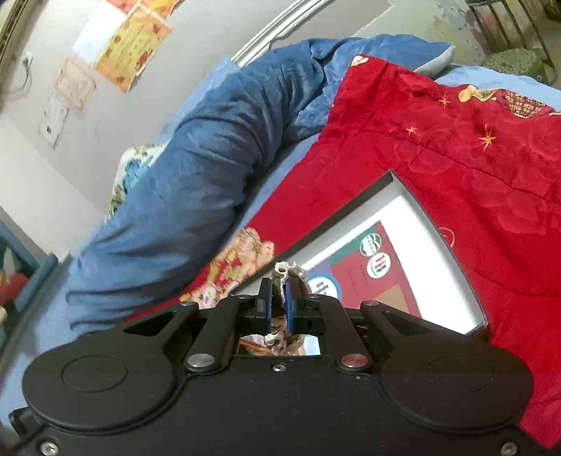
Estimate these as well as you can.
1. Would you say the spot at pixel (341, 49) or the spot at pixel (484, 168) is farther from the camera?
The spot at pixel (341, 49) is deeper.
2. The spot at pixel (264, 273) — depth? [meters]
0.392 metres, roughly.
3. Which is farther away in this picture, the spot at pixel (301, 259) or the spot at pixel (360, 257)?
The spot at pixel (301, 259) is the farther one.
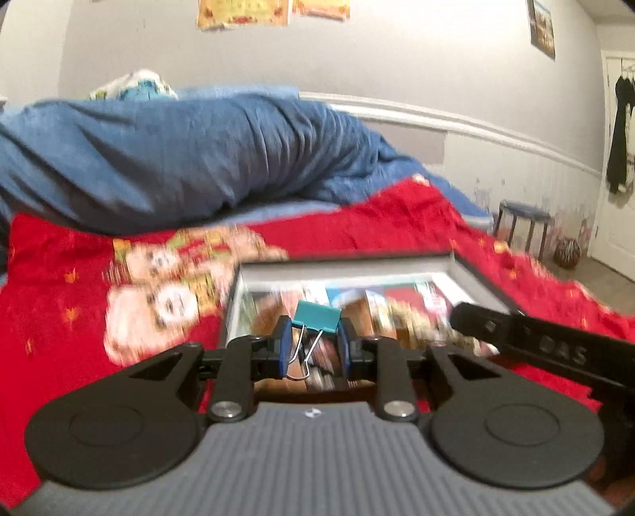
4. Would you say the spot at pixel (470, 76) or the spot at pixel (348, 347) is farther from the camera?
The spot at pixel (470, 76) is deeper.
5. The spot at pixel (383, 201) — depth? [meters]
0.698 metres, roughly.
6. Which is farther away in this picture, the spot at pixel (330, 68) or the spot at pixel (97, 331)?
The spot at pixel (330, 68) is the farther one.
